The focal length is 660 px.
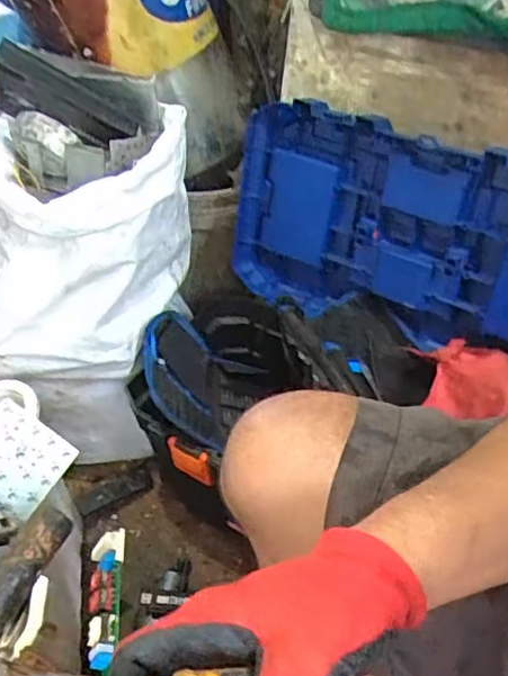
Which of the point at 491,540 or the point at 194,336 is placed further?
the point at 194,336

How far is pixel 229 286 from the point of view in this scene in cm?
108.5

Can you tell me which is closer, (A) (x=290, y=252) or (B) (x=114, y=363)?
(B) (x=114, y=363)

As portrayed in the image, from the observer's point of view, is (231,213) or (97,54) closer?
(97,54)

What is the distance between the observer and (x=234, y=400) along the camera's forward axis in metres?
0.873

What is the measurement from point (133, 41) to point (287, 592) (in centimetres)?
75.5

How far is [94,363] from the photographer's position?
82.3 cm

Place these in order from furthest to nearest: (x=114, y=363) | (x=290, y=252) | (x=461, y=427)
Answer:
1. (x=290, y=252)
2. (x=114, y=363)
3. (x=461, y=427)

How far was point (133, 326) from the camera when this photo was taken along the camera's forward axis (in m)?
0.846

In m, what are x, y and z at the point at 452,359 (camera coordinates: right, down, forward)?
(0.221, 0.024, 0.729)

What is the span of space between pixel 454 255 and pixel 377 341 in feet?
0.460

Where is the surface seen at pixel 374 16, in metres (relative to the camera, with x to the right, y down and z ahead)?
(0.139, -0.370, 0.786)

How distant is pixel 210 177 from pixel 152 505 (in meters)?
0.471

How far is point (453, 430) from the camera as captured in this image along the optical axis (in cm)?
42.9

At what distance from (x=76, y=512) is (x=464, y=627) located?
0.629 metres

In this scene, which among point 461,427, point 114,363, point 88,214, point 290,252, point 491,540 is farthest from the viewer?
point 290,252

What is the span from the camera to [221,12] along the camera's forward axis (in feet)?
3.017

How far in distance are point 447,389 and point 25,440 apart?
456mm

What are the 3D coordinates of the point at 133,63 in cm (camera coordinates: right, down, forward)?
(-15.4, -34.9, 86.8)

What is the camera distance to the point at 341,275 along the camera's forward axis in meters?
0.893

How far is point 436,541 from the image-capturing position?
1.066ft

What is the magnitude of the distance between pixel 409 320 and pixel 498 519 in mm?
537

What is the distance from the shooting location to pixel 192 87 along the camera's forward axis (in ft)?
2.981
